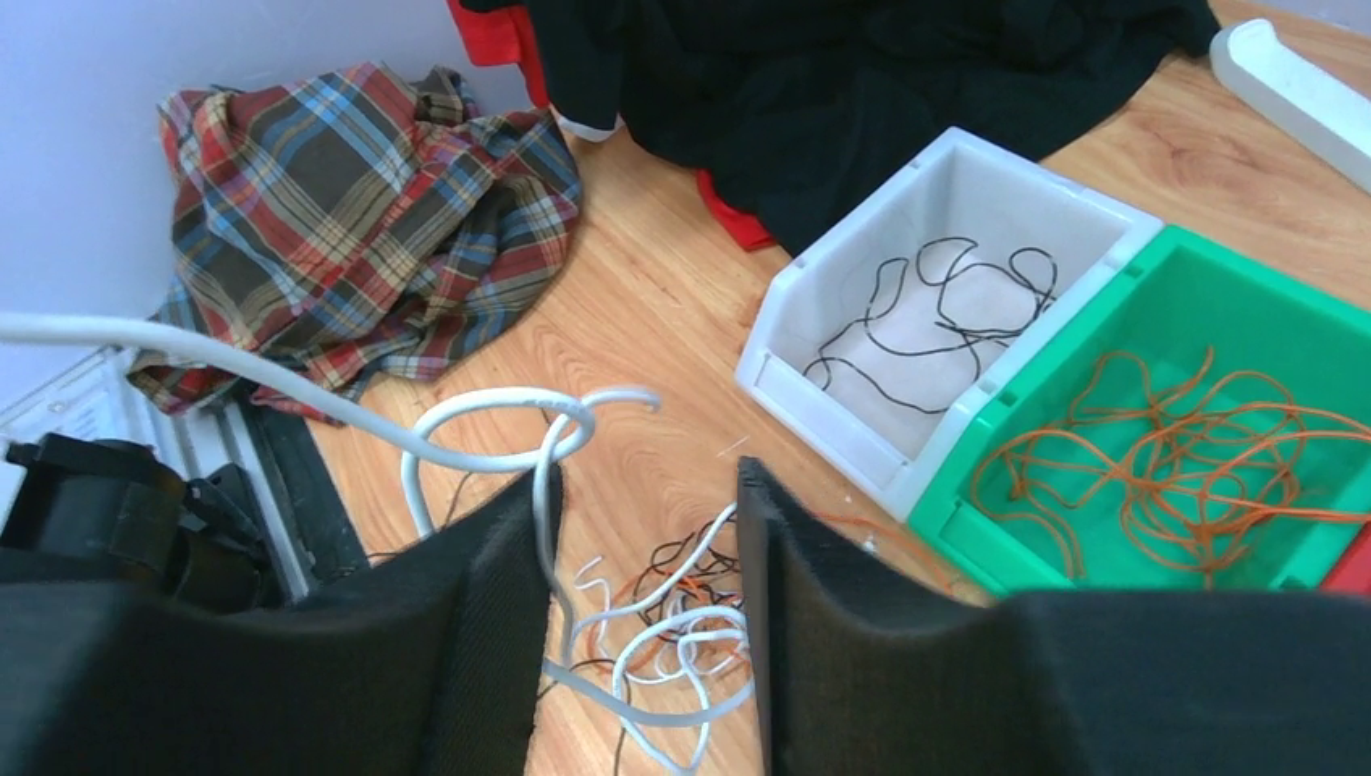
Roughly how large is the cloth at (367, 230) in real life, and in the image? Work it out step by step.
Actual size ~ 26.4 cm
Opposite edges: (174, 226), (568, 236)
Size in the image = sqrt((568 - 174)**2 + (236 - 226)**2) = 394 px
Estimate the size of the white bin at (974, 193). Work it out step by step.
Actual size ~ 18.5 cm
Opposite edges: (803, 439), (1043, 168)
Size in the image = sqrt((1043 - 803)**2 + (439 - 168)**2) = 362 px
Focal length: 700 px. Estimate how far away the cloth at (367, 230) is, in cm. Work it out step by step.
Depth = focal length * actual size / size in the image = 700 * 26.4 / 394 = 46.9 cm
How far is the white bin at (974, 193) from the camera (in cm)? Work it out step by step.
Depth = focal length * actual size / size in the image = 700 * 18.5 / 362 = 35.8 cm
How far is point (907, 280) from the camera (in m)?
0.43
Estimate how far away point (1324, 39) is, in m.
0.46
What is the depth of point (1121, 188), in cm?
43.1
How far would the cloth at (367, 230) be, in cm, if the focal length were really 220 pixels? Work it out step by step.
Depth = focal length * actual size / size in the image = 220 * 26.4 / 394 = 14.7 cm
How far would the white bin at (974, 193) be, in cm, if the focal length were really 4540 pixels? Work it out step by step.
Depth = focal length * actual size / size in the image = 4540 * 18.5 / 362 = 232.0 cm
